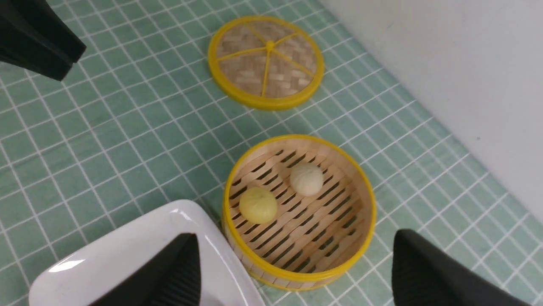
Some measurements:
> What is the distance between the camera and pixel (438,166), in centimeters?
70.2 centimeters
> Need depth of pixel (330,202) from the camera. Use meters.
0.599 meters
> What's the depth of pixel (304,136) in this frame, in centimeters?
60.9 centimeters
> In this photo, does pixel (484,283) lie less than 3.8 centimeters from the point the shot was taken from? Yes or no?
No
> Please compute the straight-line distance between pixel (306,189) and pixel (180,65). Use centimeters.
34.8 centimeters
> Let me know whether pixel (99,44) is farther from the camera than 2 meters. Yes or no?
No
